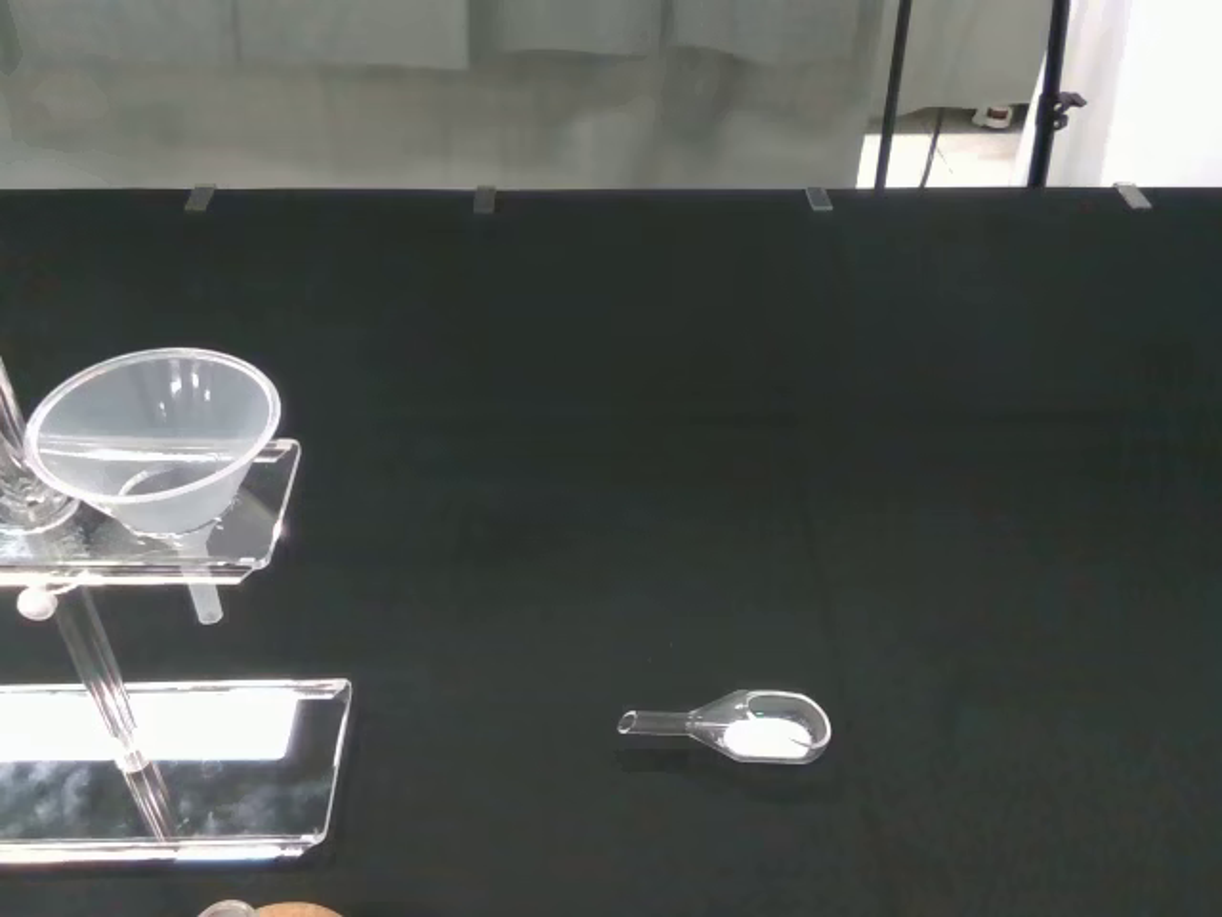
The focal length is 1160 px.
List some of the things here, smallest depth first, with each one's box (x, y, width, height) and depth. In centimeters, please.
clear plastic funnel: [25, 348, 256, 189], 47.6 cm
clear acrylic stand: [0, 361, 351, 503], 57.5 cm
clear plastic scoop: [619, 690, 212, 74], 59.3 cm

